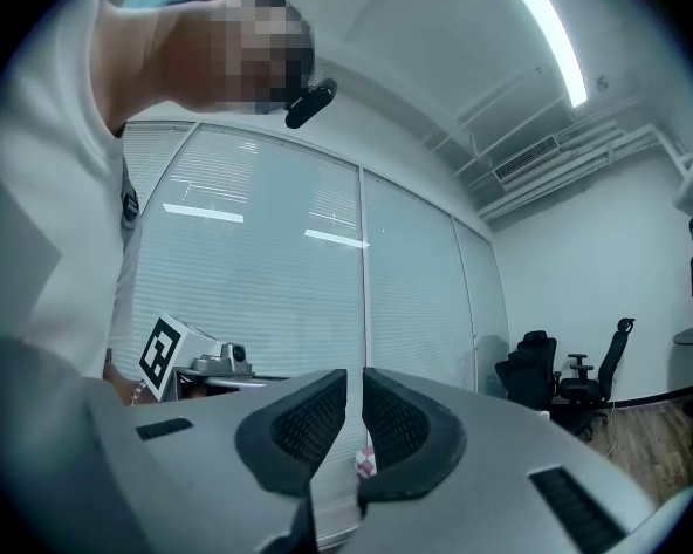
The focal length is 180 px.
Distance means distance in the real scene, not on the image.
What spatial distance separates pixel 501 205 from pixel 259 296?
300.1 centimetres

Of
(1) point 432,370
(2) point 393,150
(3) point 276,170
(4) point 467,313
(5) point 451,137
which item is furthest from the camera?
(5) point 451,137

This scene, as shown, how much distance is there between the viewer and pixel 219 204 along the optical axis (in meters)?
0.716

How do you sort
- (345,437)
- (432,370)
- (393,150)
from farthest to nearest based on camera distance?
(393,150), (432,370), (345,437)

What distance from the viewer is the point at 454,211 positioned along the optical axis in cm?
176.0

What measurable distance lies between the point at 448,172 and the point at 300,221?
238.8 centimetres

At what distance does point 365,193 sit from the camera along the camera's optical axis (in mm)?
1151

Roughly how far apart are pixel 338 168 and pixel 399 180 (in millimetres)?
581

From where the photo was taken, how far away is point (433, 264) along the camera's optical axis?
50.60 inches

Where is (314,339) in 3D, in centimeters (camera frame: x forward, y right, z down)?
(75.4, -14.4, 27.3)

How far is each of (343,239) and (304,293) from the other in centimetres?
37.2

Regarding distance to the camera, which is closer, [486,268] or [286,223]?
[286,223]

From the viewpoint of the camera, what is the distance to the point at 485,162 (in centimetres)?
192.6

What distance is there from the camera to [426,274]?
1.207m

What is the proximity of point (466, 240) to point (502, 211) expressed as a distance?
1.078 meters

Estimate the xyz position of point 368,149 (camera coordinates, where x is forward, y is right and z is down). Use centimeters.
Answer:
(132.9, 17.4, -109.6)

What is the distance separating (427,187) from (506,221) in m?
1.816

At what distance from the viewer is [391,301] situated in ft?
3.262

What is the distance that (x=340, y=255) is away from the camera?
3.044ft

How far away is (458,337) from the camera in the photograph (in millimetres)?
1207

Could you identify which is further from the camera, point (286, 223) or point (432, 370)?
point (432, 370)

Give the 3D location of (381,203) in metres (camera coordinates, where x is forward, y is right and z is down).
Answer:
(1.194, 0.241, -0.525)

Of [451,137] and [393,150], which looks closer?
[393,150]
